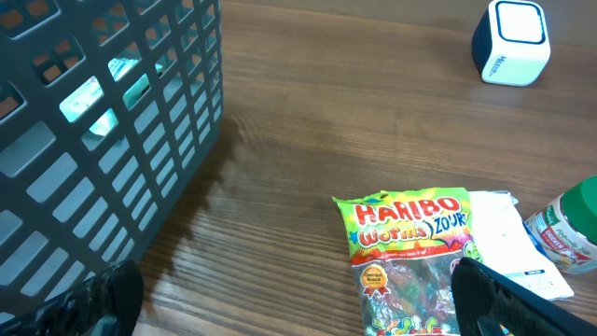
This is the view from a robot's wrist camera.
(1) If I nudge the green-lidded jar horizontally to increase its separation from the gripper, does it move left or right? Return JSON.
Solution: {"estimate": "right"}
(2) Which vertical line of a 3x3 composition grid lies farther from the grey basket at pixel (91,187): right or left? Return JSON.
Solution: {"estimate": "right"}
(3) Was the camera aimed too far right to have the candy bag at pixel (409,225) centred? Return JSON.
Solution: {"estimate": "no"}
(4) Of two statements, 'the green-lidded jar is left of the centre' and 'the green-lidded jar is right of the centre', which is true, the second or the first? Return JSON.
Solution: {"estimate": "the second"}
